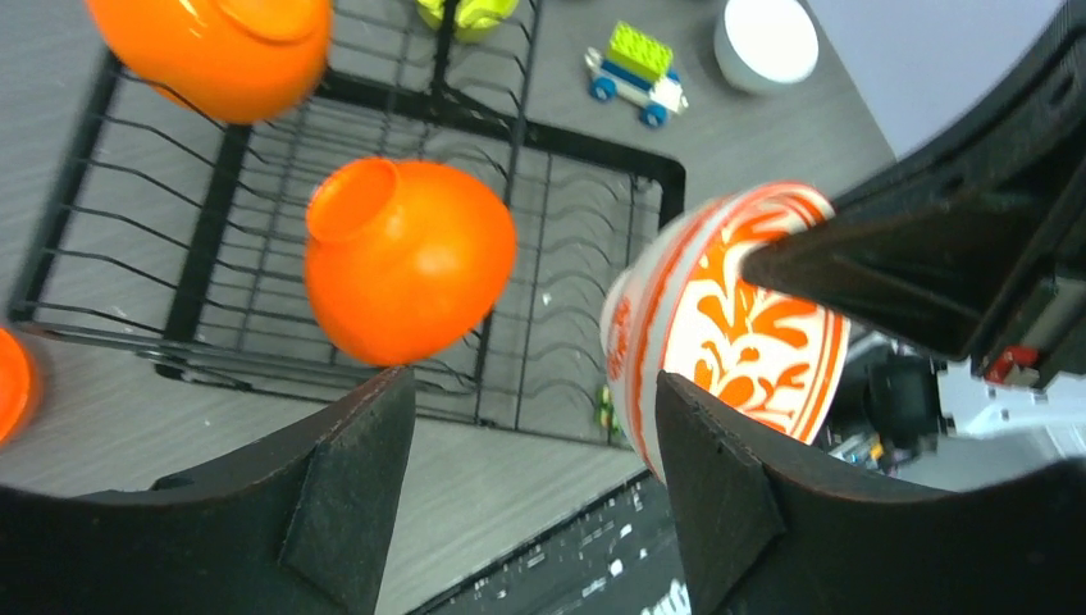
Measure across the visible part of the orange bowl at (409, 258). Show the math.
Physical size: about 9.7 cm
Edge pixels: (305, 260), (512, 266)
Apparent size = sqrt((512 - 305)^2 + (266 - 260)^2) = 207 px
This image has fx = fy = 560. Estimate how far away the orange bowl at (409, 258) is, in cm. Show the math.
Depth = focal length * physical size / apparent size = 560 * 9.7 / 207 = 26.2 cm
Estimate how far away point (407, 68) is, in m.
0.57
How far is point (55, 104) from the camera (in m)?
0.48
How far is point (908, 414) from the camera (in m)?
0.47
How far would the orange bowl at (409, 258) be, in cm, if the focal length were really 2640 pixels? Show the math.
Depth = focal length * physical size / apparent size = 2640 * 9.7 / 207 = 123.7 cm
